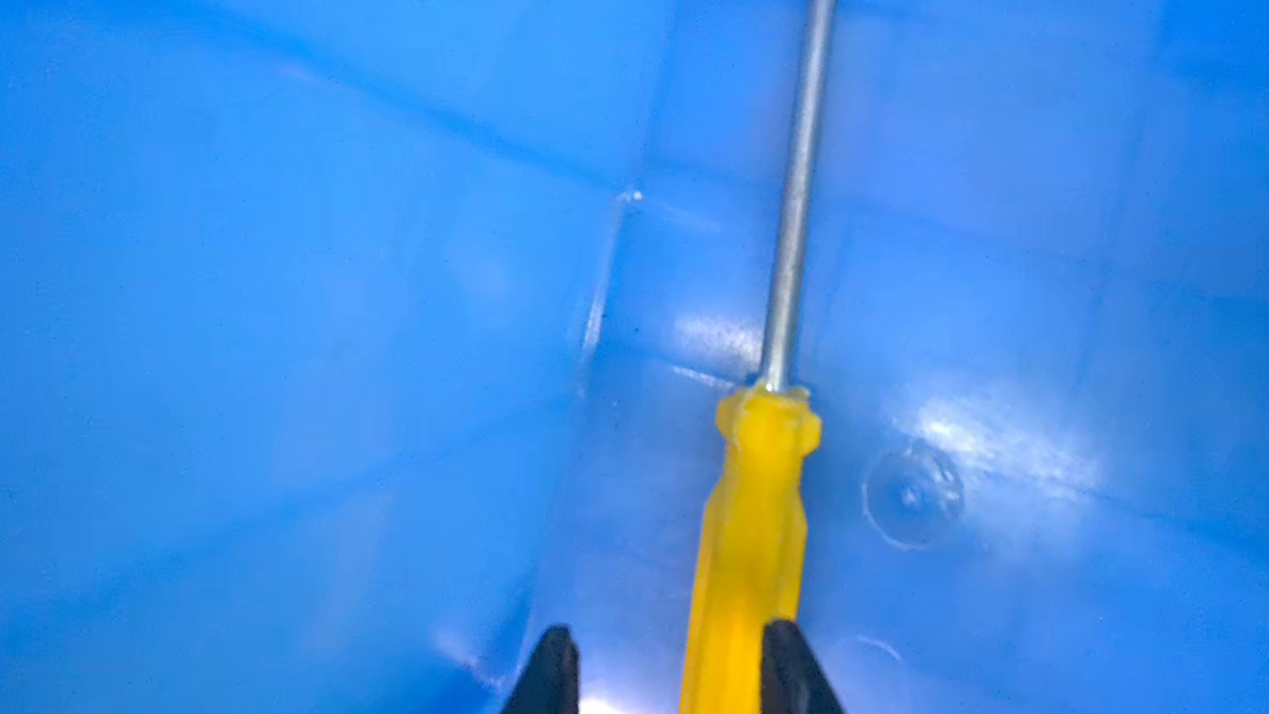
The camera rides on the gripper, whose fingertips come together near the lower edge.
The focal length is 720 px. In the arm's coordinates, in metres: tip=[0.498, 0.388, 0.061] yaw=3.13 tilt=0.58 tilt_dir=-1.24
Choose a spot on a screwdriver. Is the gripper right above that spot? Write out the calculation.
Screwdriver: pixel (752, 527)
Spot straight below the gripper: (671, 571)
Error right in the picture ≈ 0.016 m
Error up in the picture ≈ 0.013 m
Picture right, in the arm's axes = (cos(yaw), sin(yaw)) = (cos(3.13), sin(3.13)) = (-1.000, 0.012)
Picture up, in the arm's axes = (-sin(yaw), cos(yaw)) = (-0.012, -1.000)
Move = error right × picture right + error up × picture up = 0.016 × (-1.000, 0.012) + 0.013 × (-0.012, -1.000) = (-0.016, -0.013) m
Target = tip + move = (0.498, 0.388) + (-0.016, -0.013) = (0.482, 0.375) m
Distance to move = √((-0.016)² + (-0.013)²) = 0.021 m
Lined up (within 0.02 m)? 0.021 ≥ 0.02, so no
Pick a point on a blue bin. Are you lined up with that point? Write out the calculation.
Blue bin: pixel (147, 24)
Spot straight below the gripper: (671, 571)
Error right in the picture ≈ -0.020 m
Error up in the picture ≈ 0.062 m
Picture right, in the arm's axes = (cos(yaw), sin(yaw)) = (cos(3.13), sin(3.13)) = (-1.000, 0.012)
Picture up, in the arm's axes = (-sin(yaw), cos(yaw)) = (-0.012, -1.000)
Move = error right × picture right + error up × picture up = -0.020 × (-1.000, 0.012) + 0.062 × (-0.012, -1.000) = (0.019, -0.062) m
Target = tip + move = (0.498, 0.388) + (0.019, -0.062) = (0.517, 0.326) m
Distance to move = √(0.019² + (-0.062)²) = 0.065 m
Lined up (within 0.02 m)? 0.065 ≥ 0.02, so no
